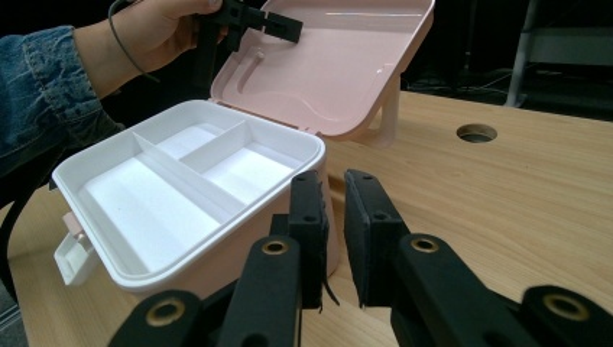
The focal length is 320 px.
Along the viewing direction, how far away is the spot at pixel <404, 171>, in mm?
392 millimetres.
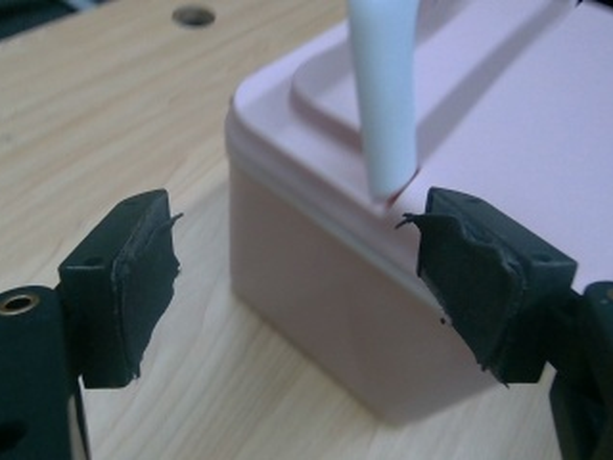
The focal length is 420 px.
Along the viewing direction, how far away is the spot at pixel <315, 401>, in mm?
244 millimetres.
